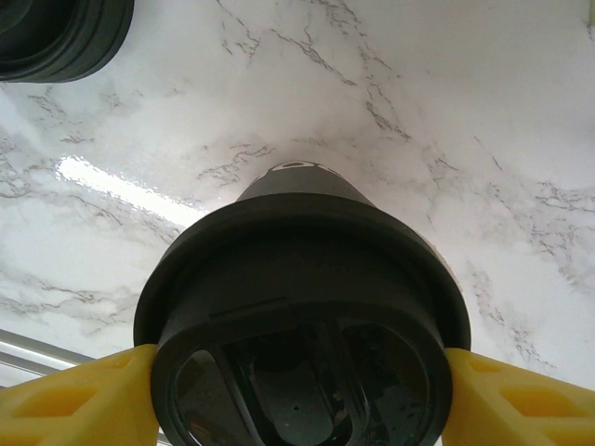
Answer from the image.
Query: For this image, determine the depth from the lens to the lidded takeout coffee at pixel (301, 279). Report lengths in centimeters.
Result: 7.2 cm
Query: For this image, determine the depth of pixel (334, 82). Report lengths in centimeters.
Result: 17.9 cm
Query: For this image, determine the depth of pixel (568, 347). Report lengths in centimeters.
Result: 24.1 cm
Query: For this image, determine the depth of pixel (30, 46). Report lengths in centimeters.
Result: 13.2 cm
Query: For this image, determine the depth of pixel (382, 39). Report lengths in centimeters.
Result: 17.2 cm
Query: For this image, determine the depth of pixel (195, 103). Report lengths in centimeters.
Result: 18.2 cm
